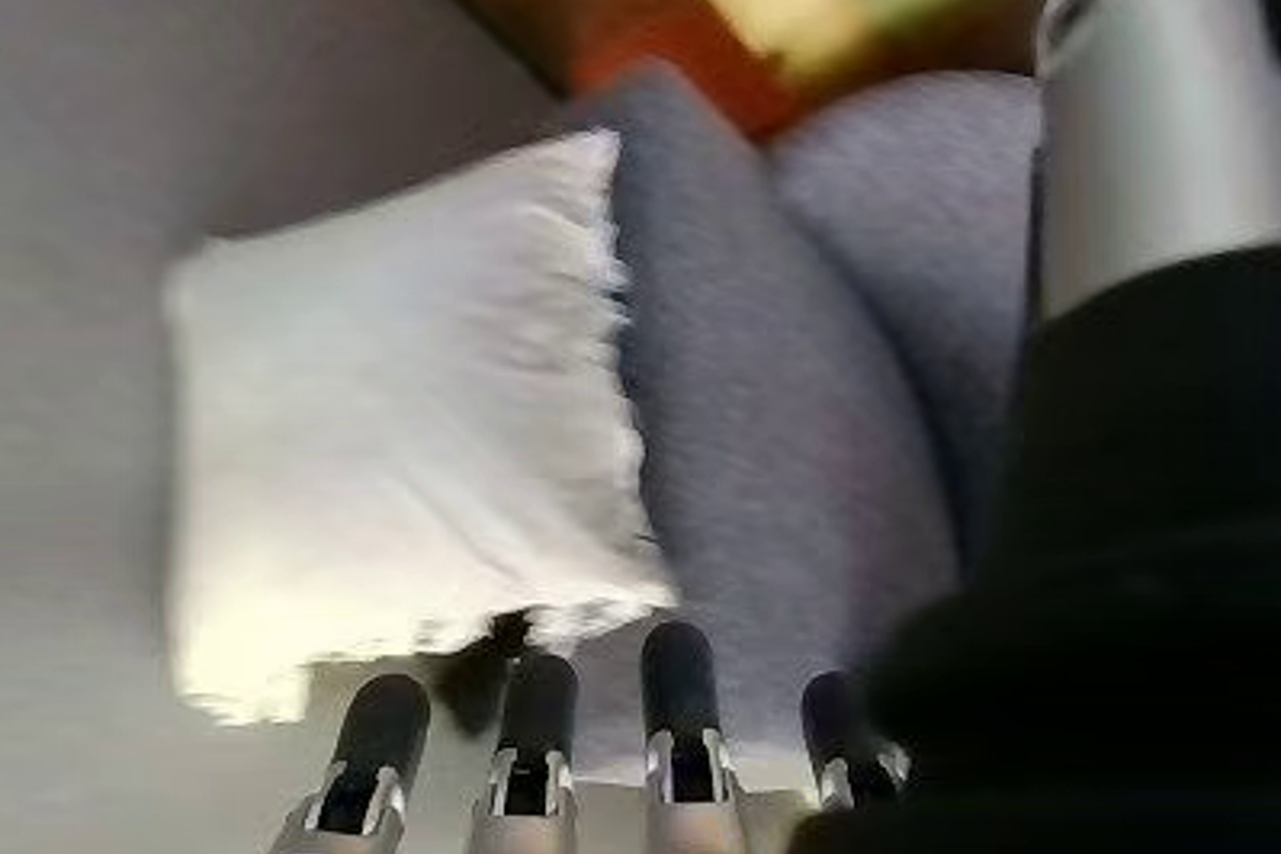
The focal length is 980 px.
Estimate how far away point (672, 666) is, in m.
0.153
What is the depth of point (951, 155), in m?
1.034
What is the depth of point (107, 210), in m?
0.905
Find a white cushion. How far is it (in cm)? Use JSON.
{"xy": [409, 451], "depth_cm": 71.3}
